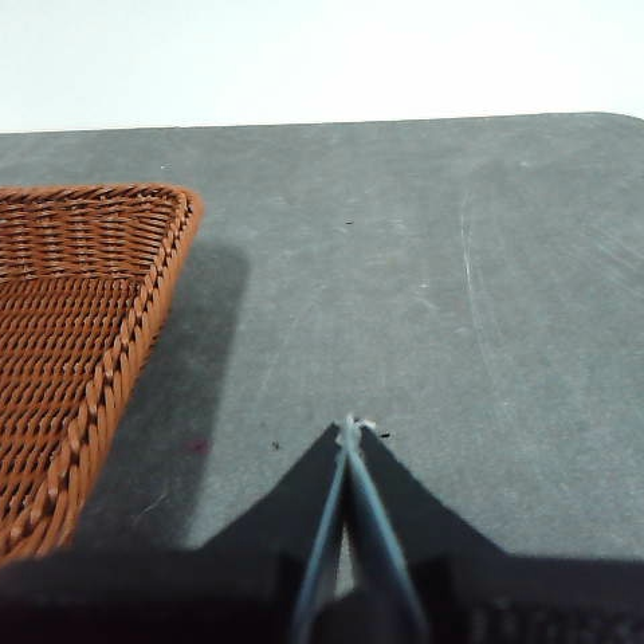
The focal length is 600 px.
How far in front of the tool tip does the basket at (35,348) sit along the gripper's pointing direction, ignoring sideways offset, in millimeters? About 195mm.
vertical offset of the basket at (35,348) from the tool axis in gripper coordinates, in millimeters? Down: 64mm.
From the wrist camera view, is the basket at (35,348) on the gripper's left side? yes
